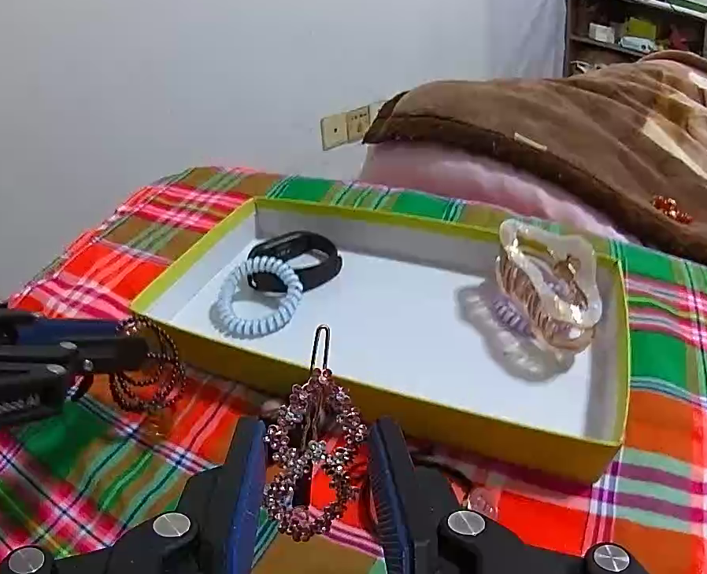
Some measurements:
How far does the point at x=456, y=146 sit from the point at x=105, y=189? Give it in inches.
29.6 in

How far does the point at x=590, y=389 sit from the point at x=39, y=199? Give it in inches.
38.5 in

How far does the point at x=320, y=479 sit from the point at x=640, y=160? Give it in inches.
23.1 in

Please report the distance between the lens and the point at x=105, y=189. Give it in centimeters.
91.8 cm

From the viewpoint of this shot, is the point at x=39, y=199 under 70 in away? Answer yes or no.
Yes

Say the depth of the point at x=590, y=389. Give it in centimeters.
24.3 cm

